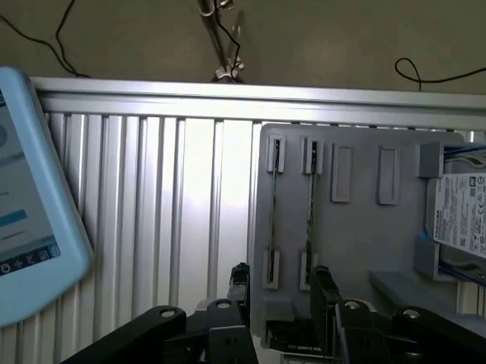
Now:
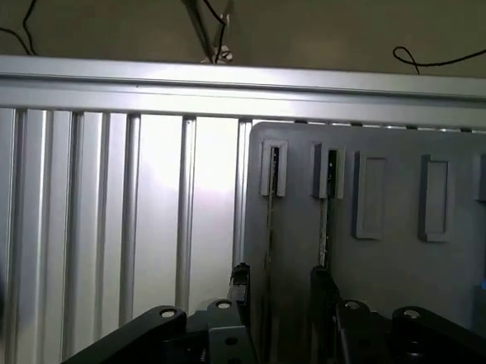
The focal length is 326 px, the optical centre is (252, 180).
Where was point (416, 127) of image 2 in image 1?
[376, 126]
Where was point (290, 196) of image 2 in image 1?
[287, 172]
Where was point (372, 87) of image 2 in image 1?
[345, 99]
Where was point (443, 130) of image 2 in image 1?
[395, 128]
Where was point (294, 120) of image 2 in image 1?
[290, 122]
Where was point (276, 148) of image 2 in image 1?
[278, 141]
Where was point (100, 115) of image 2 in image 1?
[158, 119]
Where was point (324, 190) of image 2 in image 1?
[309, 168]
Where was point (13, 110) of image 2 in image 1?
[99, 115]
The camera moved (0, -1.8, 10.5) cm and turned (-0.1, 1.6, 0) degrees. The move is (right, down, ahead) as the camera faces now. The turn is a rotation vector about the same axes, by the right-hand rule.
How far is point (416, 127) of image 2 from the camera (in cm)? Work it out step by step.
Match in image 1: (376, 126)
Lens distortion: small
With the camera's turn undone = (376, 126) rotated by (0.1, -1.6, 0) degrees = (366, 126)
Shift in x = 366 − 416 = -50 px
Pixels from centre = 366 − 252 = 114 px
Depth = (focal length × move right − pixels from centre × move ahead) / shift = (326 × 0 − 114 × 10.5) / (-50) = (0 − 1197) / (-50) = -1197 / (-50) = 23.9 cm
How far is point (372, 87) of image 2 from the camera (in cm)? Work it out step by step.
Match in image 1: (345, 99)
Lens distortion: small
With the camera's turn undone = (345, 99) rotated by (0.1, -1.6, 0) degrees = (335, 99)
Shift in x = 335 − 372 = -37 px
Pixels from centre = 335 − 252 = 83 px
Depth = (focal length × move right − pixels from centre × move ahead) / shift = (326 × 0 − 83 × 10.5) / (-37) = (0 − 871.5) / (-37) = -871.5 / (-37) = 23.6 cm
